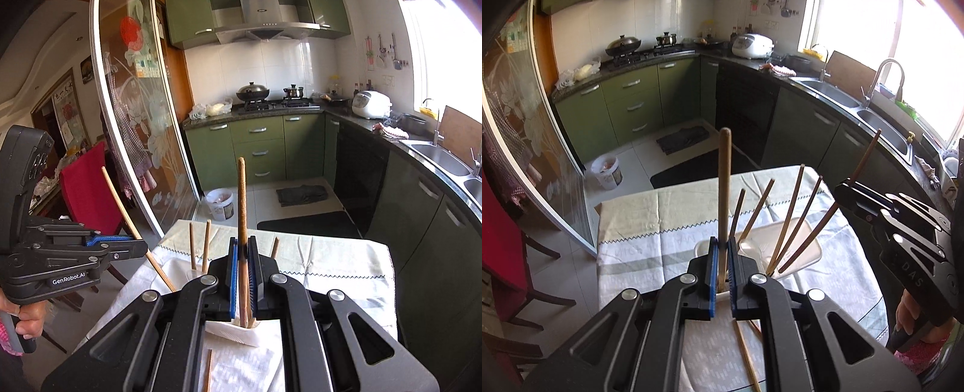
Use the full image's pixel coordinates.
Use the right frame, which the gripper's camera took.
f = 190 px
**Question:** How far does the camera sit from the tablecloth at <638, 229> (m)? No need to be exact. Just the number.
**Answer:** 0.37

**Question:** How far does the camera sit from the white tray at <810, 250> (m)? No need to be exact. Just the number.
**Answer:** 0.20

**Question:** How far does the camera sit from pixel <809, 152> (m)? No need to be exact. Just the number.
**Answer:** 0.94

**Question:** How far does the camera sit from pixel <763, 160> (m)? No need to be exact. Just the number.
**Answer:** 1.33

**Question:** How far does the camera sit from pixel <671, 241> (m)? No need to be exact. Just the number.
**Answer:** 0.36

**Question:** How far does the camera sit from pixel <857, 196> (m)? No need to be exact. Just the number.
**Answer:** 0.12

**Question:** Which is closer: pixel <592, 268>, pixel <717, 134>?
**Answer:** pixel <592, 268>

